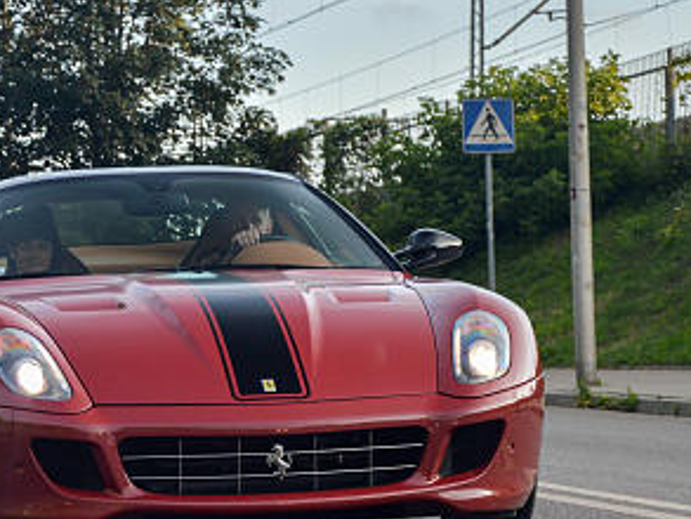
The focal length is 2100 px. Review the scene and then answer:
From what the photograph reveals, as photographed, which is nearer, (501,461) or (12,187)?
(501,461)

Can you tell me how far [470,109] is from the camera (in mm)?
21615

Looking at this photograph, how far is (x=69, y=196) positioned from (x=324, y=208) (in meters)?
1.07

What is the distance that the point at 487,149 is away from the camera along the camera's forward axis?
71.4 feet

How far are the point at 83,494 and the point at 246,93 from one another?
3947cm

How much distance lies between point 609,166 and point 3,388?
2532 centimetres

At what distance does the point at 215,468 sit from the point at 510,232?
86.5ft

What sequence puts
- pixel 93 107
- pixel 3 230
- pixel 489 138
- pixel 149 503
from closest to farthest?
pixel 149 503
pixel 3 230
pixel 489 138
pixel 93 107

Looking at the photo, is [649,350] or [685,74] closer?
[649,350]

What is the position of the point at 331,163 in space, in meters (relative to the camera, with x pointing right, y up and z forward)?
(-0.28, 1.86, 41.11)

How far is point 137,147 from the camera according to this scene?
44.6 m

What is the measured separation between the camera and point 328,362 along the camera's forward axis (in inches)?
281

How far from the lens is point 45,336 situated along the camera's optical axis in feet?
23.5

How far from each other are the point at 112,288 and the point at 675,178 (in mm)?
24034

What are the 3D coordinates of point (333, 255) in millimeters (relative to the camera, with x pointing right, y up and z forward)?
(-48, 14, 8500)

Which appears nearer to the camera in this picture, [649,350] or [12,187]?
[12,187]

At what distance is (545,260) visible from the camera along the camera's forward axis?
3148 centimetres

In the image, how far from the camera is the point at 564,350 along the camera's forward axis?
2637cm

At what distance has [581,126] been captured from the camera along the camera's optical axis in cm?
2049

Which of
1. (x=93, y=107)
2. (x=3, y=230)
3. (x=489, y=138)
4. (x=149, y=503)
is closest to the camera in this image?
(x=149, y=503)

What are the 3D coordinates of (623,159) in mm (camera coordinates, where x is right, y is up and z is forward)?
(4149, 1493, 31855)

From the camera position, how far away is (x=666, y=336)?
2447 cm

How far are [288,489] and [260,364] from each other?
0.43m
